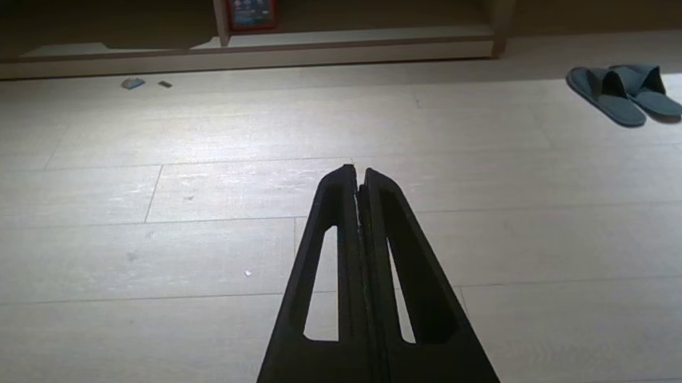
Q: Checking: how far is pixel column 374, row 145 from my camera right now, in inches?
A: Maybe 49.7in.
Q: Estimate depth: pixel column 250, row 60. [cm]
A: Pixel column 250, row 60 sits about 153.9cm away.
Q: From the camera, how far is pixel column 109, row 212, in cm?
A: Its depth is about 108.4cm.
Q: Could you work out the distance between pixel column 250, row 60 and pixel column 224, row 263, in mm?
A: Close to 771mm.
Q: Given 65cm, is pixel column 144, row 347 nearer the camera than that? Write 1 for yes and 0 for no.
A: 0
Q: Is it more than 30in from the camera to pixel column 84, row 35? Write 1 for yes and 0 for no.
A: 1
